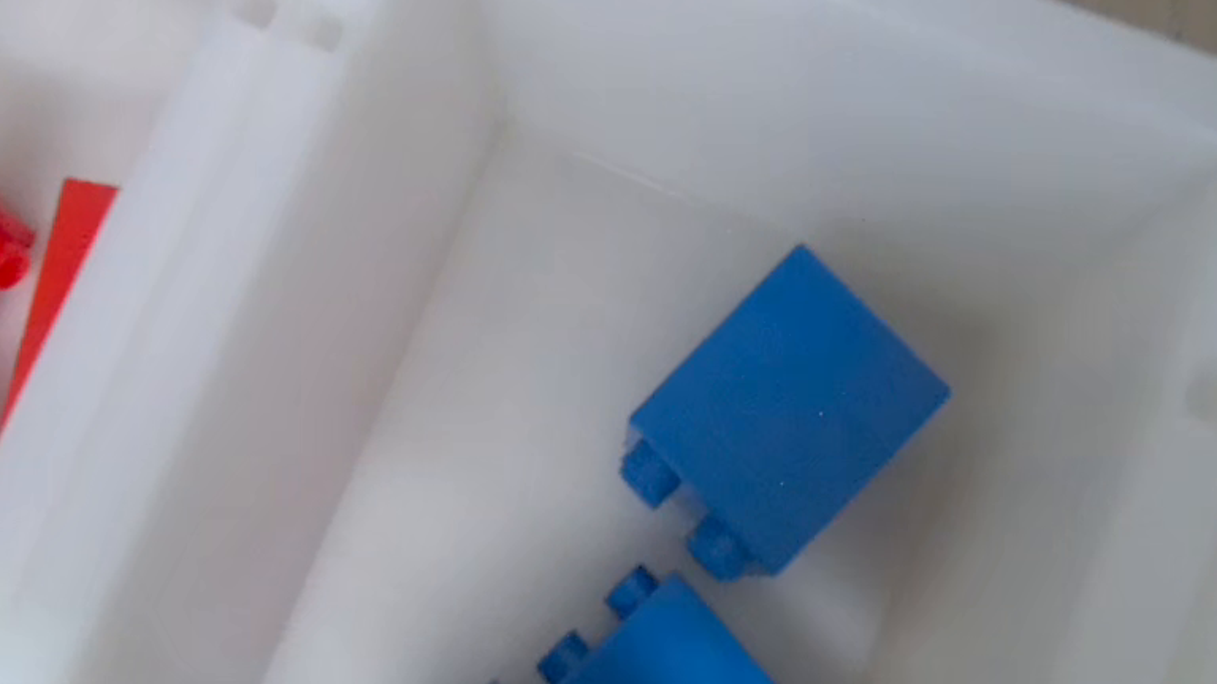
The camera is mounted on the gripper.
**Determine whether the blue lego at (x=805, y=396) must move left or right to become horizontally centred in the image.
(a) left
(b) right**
a

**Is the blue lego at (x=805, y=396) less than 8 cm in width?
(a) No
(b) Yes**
b

